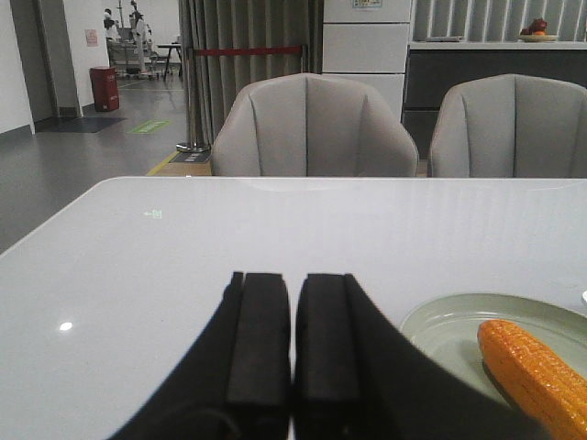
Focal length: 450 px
distance from the surface at <490, 324> to the surface at <11, 350> is roughly 413 mm
Of the surface at <11, 350> and the surface at <318, 113>, the shallower in depth is the surface at <11, 350>.
The distance from the camera to the surface at <34, 337> is 419 mm.
The estimated depth of the surface at <490, 324> from the camera is 371 mm.
Along the camera's viewing axis, the surface at <211, 198> is 764 mm out.
The distance between the camera and the surface at <562, 119> comes out to 1107 mm.
In the real scene, the surface at <211, 198> and the surface at <318, 113> are separated by 480 mm, point to point.
The distance from the surface at <419, 196> to the surface at <562, 119> is 584 mm.
